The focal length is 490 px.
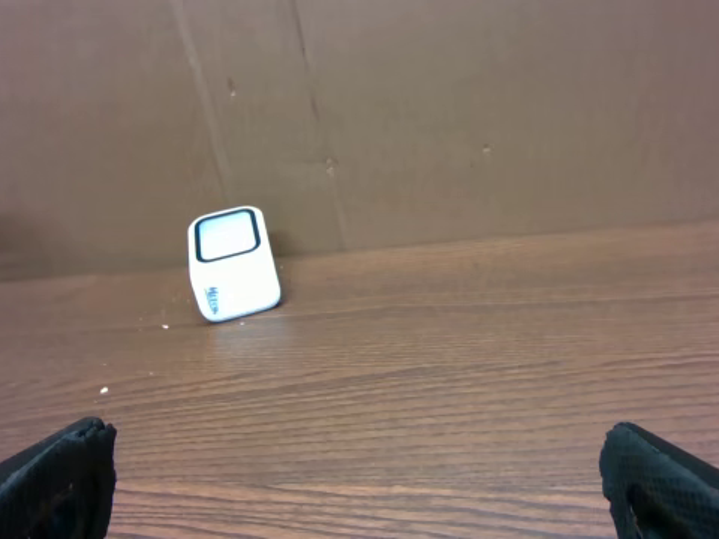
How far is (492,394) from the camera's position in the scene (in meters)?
0.36

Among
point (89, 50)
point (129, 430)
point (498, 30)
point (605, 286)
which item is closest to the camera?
point (129, 430)

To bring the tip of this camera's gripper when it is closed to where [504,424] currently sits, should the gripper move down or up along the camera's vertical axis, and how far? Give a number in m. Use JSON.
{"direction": "down", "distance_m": 0.074}

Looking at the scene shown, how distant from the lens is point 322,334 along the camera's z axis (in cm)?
48.3

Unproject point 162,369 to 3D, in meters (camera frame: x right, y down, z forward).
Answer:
(-0.192, 0.097, 0.477)

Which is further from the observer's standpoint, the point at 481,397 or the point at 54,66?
the point at 54,66

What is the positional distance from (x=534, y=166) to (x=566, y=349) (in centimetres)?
25.9

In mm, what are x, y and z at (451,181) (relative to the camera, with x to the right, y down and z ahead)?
(114, -108, 598)

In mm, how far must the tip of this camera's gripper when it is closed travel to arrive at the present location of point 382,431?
269

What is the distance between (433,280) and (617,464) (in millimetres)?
458

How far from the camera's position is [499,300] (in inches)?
19.06

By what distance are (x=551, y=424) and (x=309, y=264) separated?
1.273ft

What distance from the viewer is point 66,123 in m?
0.66

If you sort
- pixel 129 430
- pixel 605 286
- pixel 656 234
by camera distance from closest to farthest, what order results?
pixel 129 430, pixel 605 286, pixel 656 234

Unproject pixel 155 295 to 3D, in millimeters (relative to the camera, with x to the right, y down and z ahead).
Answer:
(-266, 34, 638)

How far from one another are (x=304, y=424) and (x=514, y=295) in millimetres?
245

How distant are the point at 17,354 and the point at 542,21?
684 mm

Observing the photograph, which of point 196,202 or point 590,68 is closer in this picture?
point 590,68

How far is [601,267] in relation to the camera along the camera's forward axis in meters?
0.51

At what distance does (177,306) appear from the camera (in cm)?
59.8

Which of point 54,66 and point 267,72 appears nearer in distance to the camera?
point 267,72

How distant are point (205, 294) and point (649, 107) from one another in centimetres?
52.2

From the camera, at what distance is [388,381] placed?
40.0 centimetres

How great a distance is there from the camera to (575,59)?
51.2 cm

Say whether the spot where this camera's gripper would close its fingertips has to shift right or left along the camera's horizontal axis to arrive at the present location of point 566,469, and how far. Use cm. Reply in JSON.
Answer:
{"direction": "right", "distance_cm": 12.6}

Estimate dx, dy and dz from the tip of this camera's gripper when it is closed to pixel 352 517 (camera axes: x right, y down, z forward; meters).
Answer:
(-0.006, 0.115, 0.197)

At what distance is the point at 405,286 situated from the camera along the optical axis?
1.775ft
